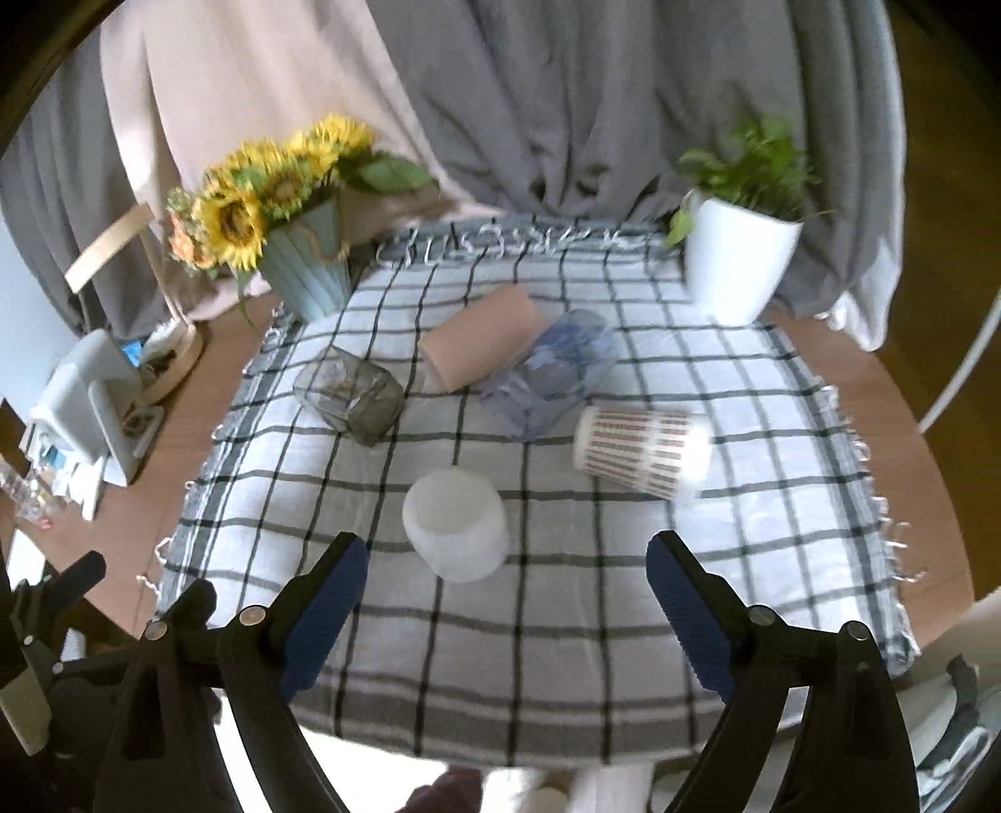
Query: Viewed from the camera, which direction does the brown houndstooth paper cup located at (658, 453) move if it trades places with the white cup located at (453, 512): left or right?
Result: left
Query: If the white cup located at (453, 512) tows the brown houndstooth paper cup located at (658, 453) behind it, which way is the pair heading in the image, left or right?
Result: left
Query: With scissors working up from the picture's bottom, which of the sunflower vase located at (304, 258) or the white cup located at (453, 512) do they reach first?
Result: the white cup
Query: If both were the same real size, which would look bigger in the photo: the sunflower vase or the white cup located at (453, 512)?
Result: the white cup
